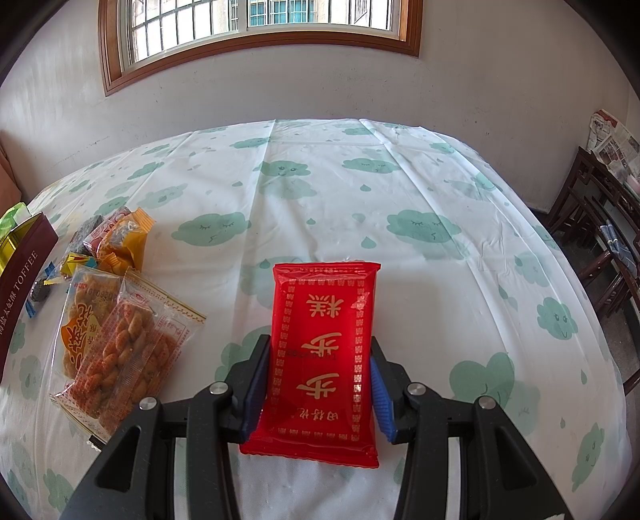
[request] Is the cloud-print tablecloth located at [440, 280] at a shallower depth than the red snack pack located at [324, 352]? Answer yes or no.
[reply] No.
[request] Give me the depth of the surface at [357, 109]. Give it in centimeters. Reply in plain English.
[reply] The camera is separated from the surface at [357, 109] by 90.8 centimeters.
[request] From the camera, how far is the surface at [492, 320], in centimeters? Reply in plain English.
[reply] Along the camera's viewing axis, the surface at [492, 320] is 13.7 centimeters out.
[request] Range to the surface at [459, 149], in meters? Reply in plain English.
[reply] From where the picture was taken, the surface at [459, 149] is about 0.356 meters away.
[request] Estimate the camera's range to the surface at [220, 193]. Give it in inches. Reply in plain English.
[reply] The range from the camera to the surface at [220, 193] is 9.0 inches.
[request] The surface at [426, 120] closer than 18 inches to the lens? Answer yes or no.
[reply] No.
